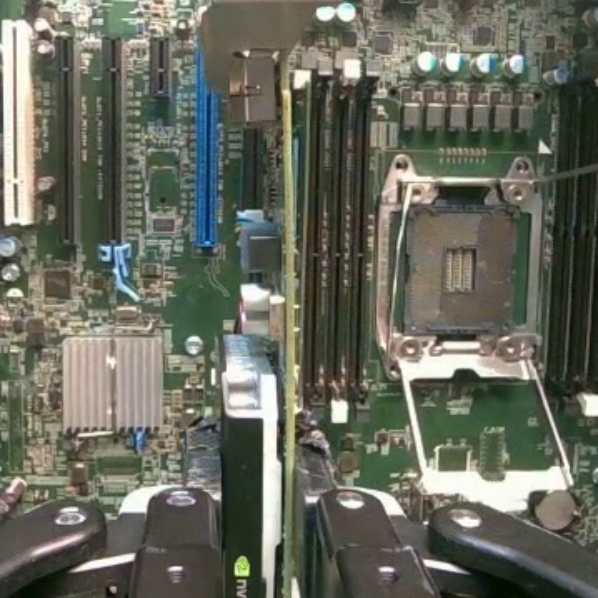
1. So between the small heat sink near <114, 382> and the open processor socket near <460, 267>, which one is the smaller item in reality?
small heat sink
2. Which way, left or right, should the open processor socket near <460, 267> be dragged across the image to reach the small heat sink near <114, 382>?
left
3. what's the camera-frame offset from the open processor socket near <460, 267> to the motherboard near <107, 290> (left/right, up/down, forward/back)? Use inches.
6.3 to the left, 0.4 down and 0.1 back
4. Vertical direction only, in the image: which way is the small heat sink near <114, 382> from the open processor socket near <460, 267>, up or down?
down
